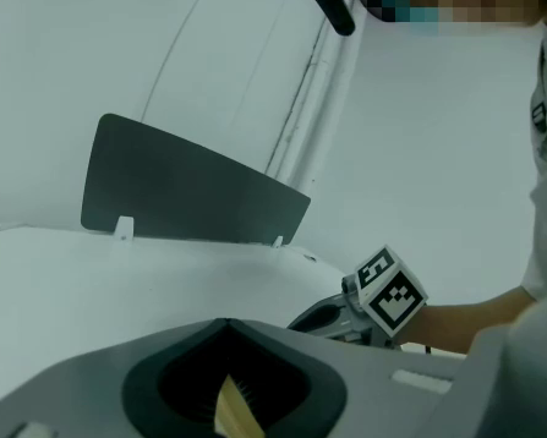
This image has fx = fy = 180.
Along the camera's viewing axis, the surface at (261, 285) is 43.5 cm out.
Comparing how far the surface at (266, 318) and the surface at (257, 108) are from the camera, the nearer is the surface at (266, 318).
For the surface at (331, 240) versus the surface at (238, 274), the deeper object is the surface at (331, 240).
Judging by eye, the surface at (77, 236) is 23.1 cm from the camera.
The distance from the camera to the surface at (379, 323) comes out to 18.3 cm.
